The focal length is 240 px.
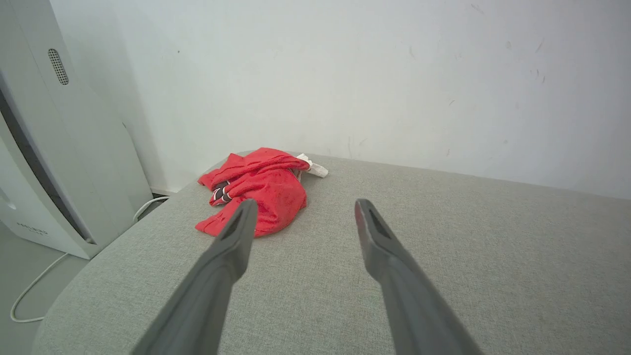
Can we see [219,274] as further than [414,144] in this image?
No

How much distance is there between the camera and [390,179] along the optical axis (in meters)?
0.46

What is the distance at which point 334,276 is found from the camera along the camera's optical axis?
0.27 metres

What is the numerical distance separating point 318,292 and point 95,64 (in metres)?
1.10

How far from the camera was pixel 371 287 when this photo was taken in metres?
0.26

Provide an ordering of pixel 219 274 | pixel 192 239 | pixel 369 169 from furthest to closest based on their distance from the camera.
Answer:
pixel 369 169 → pixel 192 239 → pixel 219 274

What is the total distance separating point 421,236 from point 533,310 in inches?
5.13

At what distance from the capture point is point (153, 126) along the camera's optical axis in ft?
2.90

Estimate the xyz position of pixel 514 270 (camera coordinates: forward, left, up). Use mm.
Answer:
(271, -231, -95)

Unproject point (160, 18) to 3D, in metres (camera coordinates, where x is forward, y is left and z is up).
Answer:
(0.678, 0.448, 0.495)

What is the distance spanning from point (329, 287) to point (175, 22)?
0.83 metres

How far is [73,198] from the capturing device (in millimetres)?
687

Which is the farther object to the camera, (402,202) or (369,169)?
(369,169)

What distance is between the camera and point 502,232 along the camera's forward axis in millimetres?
325

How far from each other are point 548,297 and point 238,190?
39.1cm

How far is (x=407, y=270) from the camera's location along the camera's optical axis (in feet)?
0.23

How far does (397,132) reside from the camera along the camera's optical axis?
66.7cm

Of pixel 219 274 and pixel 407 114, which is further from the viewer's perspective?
pixel 407 114

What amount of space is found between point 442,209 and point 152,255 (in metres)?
0.42

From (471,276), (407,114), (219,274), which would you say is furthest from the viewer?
(407,114)

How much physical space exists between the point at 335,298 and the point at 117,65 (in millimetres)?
1029

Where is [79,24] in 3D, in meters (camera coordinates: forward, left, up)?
(0.754, 0.791, 0.551)

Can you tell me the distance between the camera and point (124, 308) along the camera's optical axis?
25.2 centimetres
